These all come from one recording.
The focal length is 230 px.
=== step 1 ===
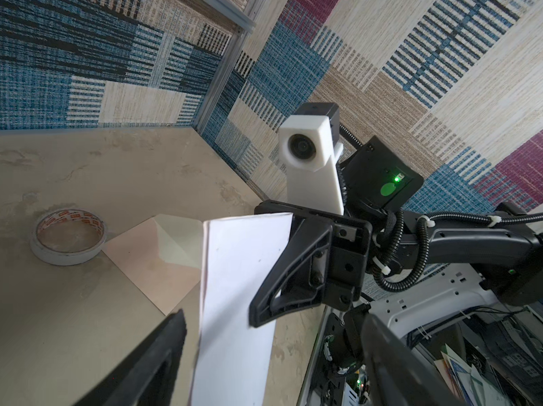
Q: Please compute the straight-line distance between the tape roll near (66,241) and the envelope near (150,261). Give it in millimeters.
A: 127
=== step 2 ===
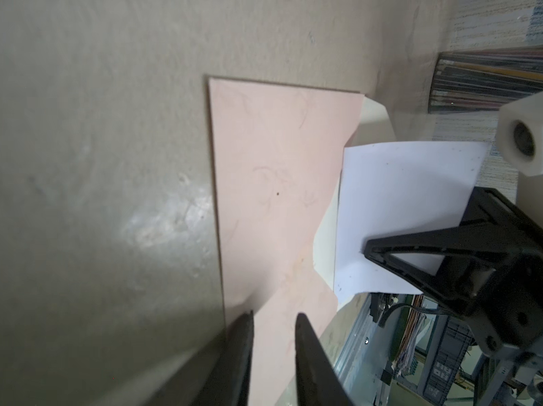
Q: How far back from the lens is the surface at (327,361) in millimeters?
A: 69
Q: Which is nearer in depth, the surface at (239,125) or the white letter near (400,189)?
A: surface at (239,125)
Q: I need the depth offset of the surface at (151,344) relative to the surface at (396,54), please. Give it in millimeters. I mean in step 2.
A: -107
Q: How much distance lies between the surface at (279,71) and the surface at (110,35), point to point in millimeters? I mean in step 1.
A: 445
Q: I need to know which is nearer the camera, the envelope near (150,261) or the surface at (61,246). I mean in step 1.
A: surface at (61,246)
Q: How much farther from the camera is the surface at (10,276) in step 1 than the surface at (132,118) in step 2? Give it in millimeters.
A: 257
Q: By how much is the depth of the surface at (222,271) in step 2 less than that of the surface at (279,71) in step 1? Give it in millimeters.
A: 637
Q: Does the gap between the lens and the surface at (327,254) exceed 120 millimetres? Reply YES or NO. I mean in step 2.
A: YES
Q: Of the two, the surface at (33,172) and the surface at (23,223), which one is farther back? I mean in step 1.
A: surface at (33,172)
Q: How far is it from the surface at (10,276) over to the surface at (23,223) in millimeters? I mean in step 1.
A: 84
